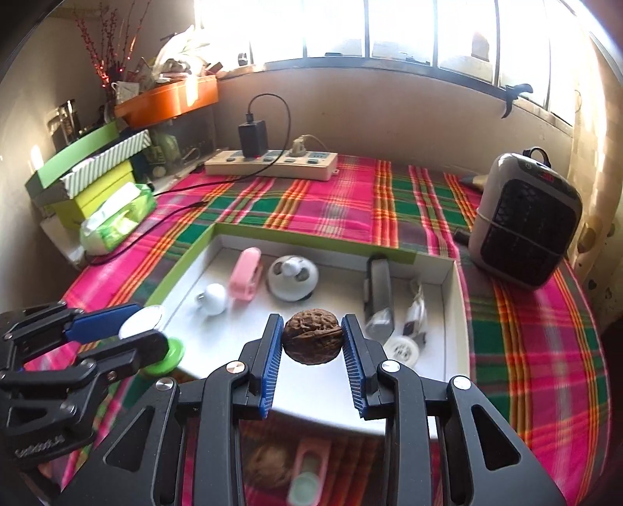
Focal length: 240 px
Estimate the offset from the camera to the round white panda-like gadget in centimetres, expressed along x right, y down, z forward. (-1.4, 1.4, 20.0)
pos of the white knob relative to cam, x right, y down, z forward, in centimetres (-7.8, 3.1, 18.3)
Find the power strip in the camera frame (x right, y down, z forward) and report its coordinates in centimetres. (-2.9, -15.2, 38.0)
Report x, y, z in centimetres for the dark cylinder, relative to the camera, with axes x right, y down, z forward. (5.0, 2.8, 17.2)
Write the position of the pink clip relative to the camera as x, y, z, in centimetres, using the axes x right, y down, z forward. (-5.4, 1.2, 19.9)
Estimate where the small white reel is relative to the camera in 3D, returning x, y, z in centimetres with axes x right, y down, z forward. (6.3, 6.1, 14.7)
